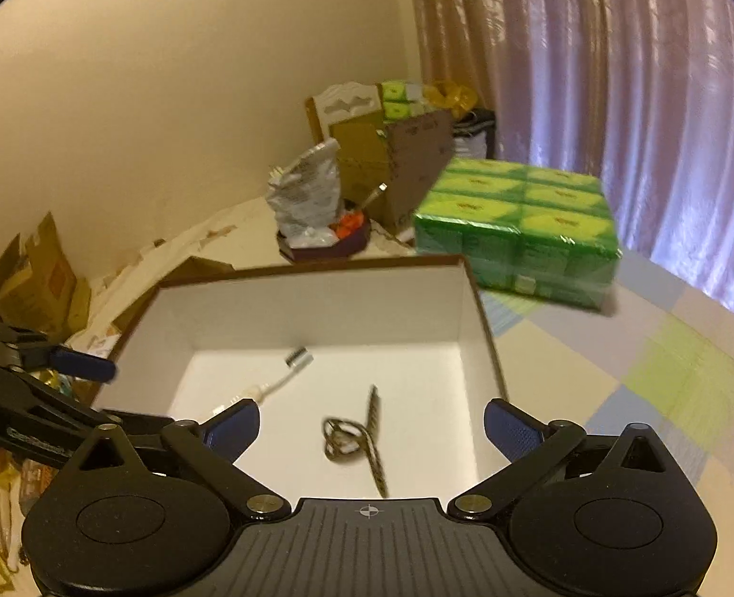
**depth of the white toothbrush located at (275, 384)**
~368mm

**camera to the point at (561, 150) longer than camera to the point at (368, 342)? True or false?**
True

**Report the depth value at the point at (382, 288).**
~352mm

**What's the camera depth reading for the point at (350, 210)?**
~1103mm

**depth from camera for the point at (124, 407)**
~278mm

**What is the depth value of the point at (478, 282)?**
~442mm

**Let me know the depth of the point at (302, 78).**
~1246mm

